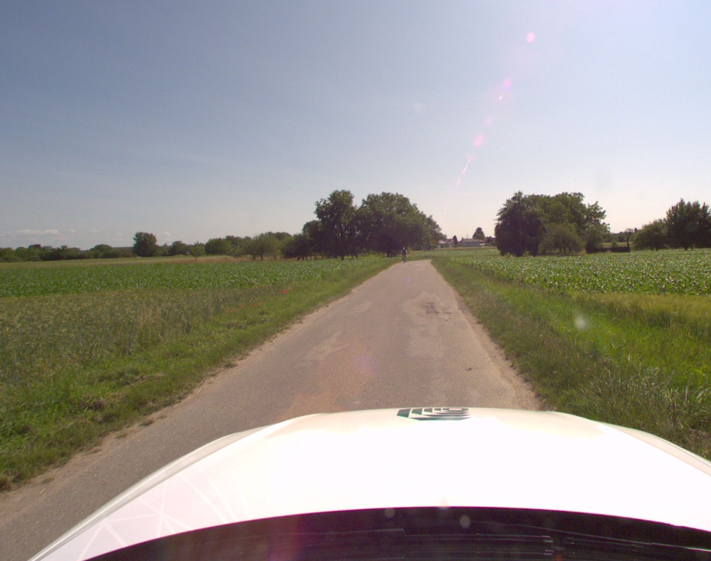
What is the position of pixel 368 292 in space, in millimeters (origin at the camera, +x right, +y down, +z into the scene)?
(548, 396, 15326)

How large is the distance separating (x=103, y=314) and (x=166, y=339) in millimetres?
1897

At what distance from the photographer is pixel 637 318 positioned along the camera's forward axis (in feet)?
25.6

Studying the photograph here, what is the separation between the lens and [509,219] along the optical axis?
6242 cm

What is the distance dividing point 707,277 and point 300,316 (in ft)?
59.2

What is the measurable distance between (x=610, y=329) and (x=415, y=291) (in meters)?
8.55

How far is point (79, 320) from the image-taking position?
8.38m

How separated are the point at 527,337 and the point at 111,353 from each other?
5.95 m

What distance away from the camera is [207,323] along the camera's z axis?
9.86 metres

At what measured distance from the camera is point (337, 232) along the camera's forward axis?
81.2m

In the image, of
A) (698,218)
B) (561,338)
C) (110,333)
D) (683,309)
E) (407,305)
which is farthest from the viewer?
(698,218)

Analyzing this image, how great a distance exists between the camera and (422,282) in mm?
18056

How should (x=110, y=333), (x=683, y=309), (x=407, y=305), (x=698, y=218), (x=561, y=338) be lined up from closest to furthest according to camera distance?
(x=561, y=338)
(x=683, y=309)
(x=110, y=333)
(x=407, y=305)
(x=698, y=218)

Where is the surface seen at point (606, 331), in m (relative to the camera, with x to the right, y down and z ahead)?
(3.65, 0.74, 5.92)

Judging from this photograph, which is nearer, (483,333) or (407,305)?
(483,333)

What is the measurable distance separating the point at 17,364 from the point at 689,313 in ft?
31.5

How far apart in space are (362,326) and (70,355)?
435 cm

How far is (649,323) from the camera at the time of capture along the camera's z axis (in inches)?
273

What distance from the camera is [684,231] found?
67.3m

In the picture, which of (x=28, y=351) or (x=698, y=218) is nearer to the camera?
(x=28, y=351)

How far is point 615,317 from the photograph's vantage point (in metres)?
7.48

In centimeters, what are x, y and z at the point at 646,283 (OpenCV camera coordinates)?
(1074, 16, 1465)
